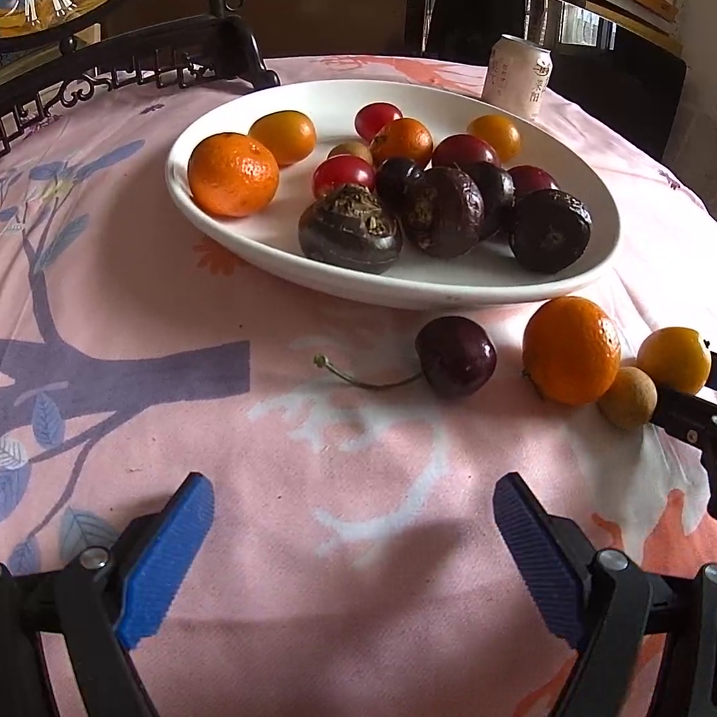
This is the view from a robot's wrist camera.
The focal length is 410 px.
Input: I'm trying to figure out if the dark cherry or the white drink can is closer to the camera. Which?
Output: dark cherry
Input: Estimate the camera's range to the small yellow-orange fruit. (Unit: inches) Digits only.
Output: 5.1
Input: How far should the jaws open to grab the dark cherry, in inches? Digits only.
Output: 1.0
